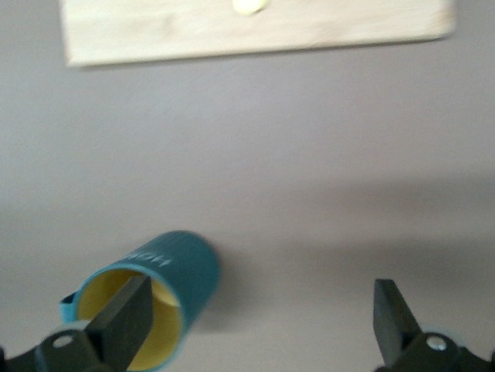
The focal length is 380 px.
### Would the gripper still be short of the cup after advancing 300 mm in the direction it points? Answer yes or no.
no

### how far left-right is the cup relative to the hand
Approximately 78 mm to the left.

